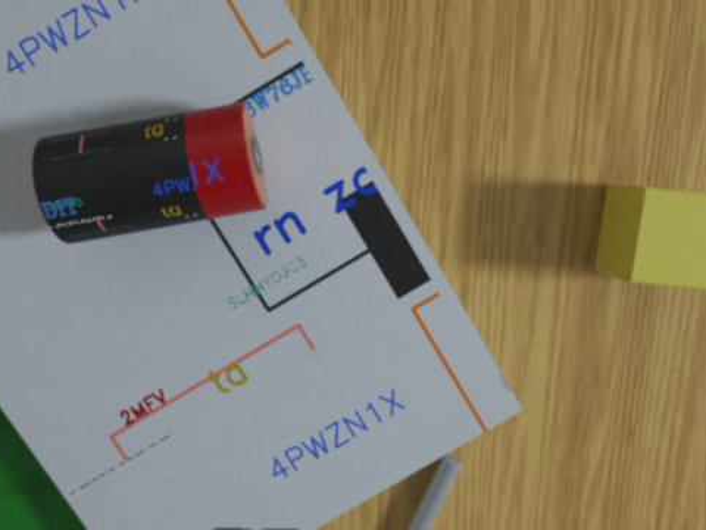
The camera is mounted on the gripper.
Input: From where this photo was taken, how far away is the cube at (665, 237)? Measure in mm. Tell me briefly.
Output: Roughly 216 millimetres from the viewpoint.
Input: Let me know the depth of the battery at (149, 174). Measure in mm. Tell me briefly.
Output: The depth is 194 millimetres.
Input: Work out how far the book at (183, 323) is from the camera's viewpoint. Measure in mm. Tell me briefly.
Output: 234 millimetres, roughly.
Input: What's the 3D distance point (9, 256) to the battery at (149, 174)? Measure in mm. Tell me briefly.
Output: It's about 71 millimetres.
